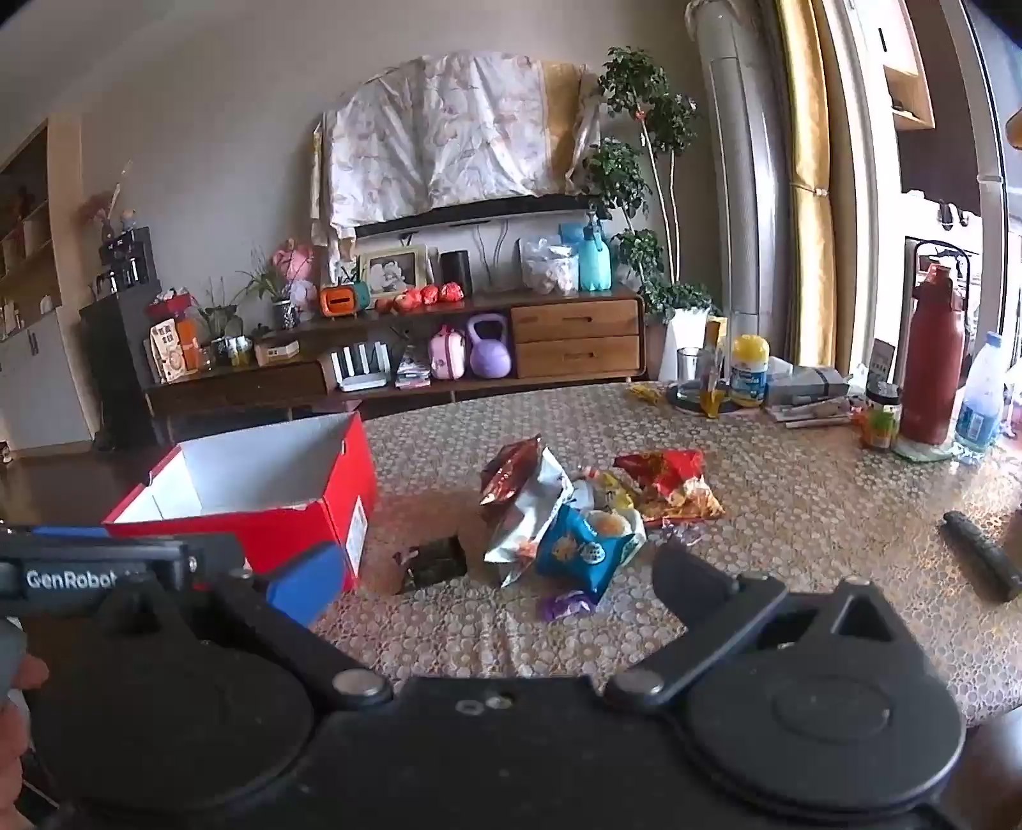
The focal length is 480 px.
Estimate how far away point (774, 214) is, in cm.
147.4
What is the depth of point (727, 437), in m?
0.632
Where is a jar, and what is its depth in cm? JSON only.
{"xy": [881, 419], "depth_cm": 50.6}
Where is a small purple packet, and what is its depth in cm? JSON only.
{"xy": [569, 603], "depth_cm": 37.8}
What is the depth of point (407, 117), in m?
1.718
